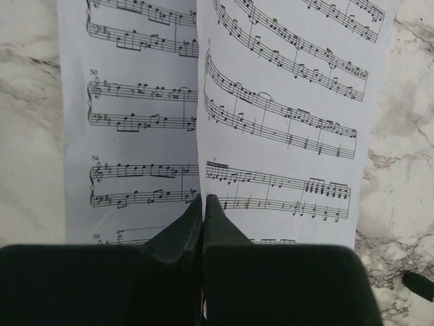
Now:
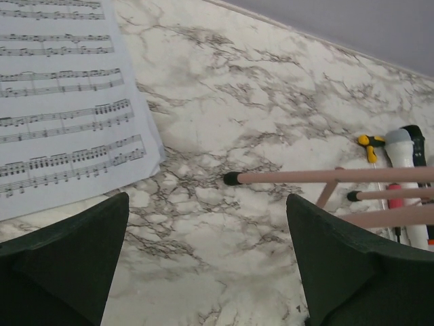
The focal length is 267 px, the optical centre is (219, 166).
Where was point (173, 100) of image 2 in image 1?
[379, 158]
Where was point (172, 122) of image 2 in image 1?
[368, 192]
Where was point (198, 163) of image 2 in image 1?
[381, 254]
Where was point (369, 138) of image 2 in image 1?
out of view
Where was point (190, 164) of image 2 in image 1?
[373, 254]
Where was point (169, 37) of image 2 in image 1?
[403, 44]
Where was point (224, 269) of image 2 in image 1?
out of view
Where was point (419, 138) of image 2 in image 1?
out of view
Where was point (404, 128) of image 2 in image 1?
out of view
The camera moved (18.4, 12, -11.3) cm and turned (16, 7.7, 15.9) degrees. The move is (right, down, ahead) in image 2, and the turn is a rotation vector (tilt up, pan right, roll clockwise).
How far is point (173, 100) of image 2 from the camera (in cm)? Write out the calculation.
In image 1: (379, 158)
Lens distortion: small
Corrected for the turn = (379, 158) rotated by (-16, -7.7, -15.9) degrees = (337, 194)
Shift in x = 337 - 173 = 164 px
Pixels from centre = 337 - 219 = 118 px
Depth = (focal length · move right - pixels from centre · move ahead) / shift = (267 · 18.4 - 118 · (-11.3)) / 164 = (4912.8 - (-1333.4)) / 164 = 6246.2 / 164 = 38.1 cm
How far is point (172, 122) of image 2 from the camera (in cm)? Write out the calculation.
In image 1: (368, 192)
Lens distortion: small
Corrected for the turn = (368, 192) rotated by (-16, -7.7, -15.9) degrees = (341, 229)
Shift in x = 341 - 172 = 169 px
Pixels from centre = 341 - 219 = 122 px
Depth = (focal length · move right - pixels from centre · move ahead) / shift = (267 · 18.4 - 122 · (-11.3)) / 169 = (4912.8 - (-1378.6)) / 169 = 6291.4 / 169 = 37.2 cm
